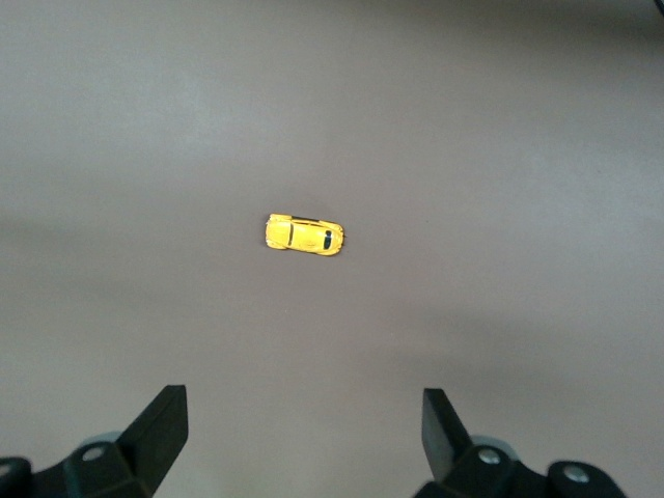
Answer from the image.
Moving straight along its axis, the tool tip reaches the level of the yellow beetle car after 38.4 centimetres.
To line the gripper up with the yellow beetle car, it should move 5.0 centimetres left and 3.9 centimetres up.
